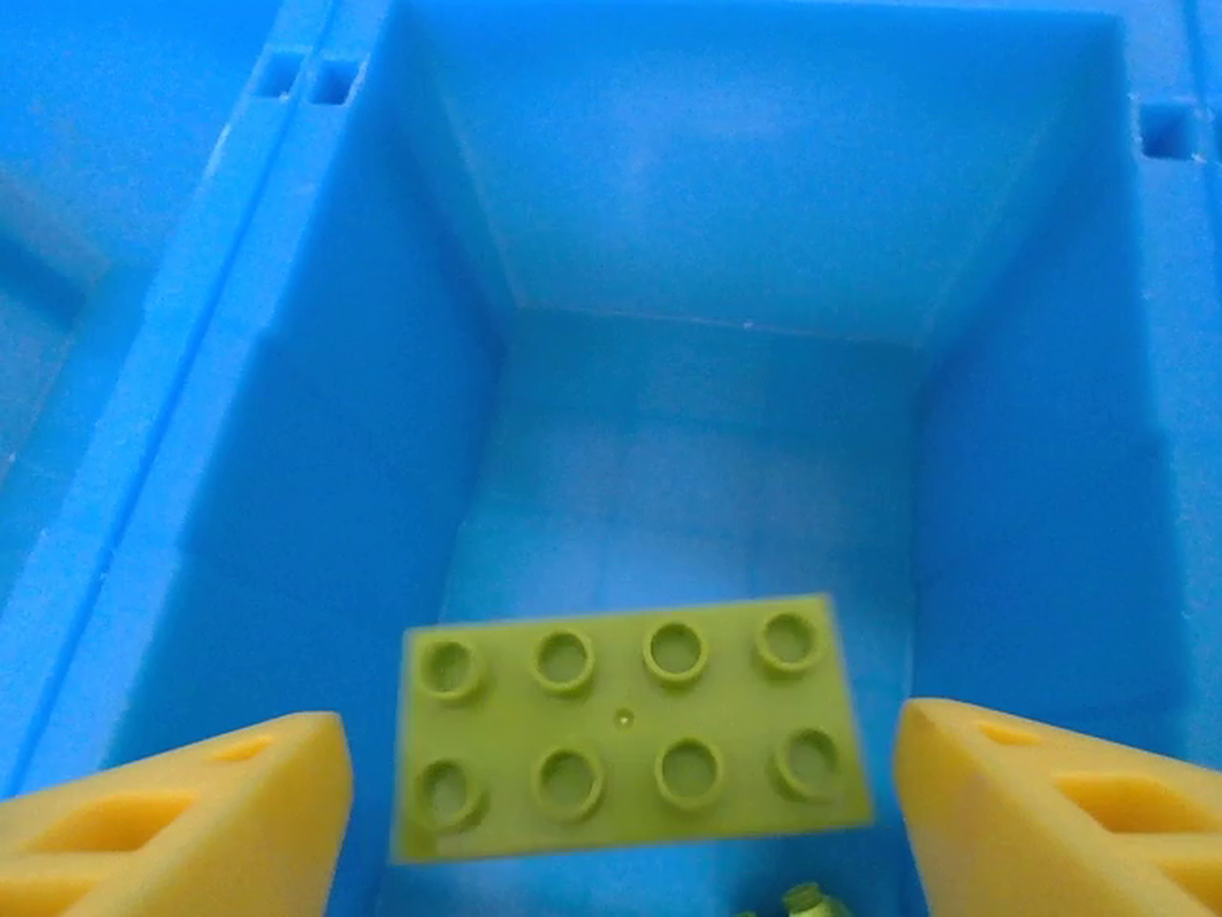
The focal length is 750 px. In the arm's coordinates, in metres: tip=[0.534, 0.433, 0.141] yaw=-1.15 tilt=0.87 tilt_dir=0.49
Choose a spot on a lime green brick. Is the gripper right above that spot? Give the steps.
Lime green brick: pixel (621, 726)
Spot straight below the gripper: (623, 743)
Offset right in the image ≈ 0.000 m
Offset up in the image ≈ 0.002 m
Image right, in the arm's axes = (cos(yaw), sin(yaw)) = (cos(-1.15), sin(-1.15)) = (0.408, -0.913)
Image up, in the arm's axes = (-sin(yaw), cos(yaw)) = (0.913, 0.408)
Move = offset right × image right + offset up × image up = 0.000 × (0.408, -0.913) + 0.002 × (0.913, 0.408) = (0.002, 0.001) m
Target = tip + move = (0.534, 0.433) + (0.002, 0.001) = (0.536, 0.434) m
Length of the move = √(0.002² + 0.001²) = 0.002 m
Lined up (within 0.02 m)? 0.002 < 0.02, so yes
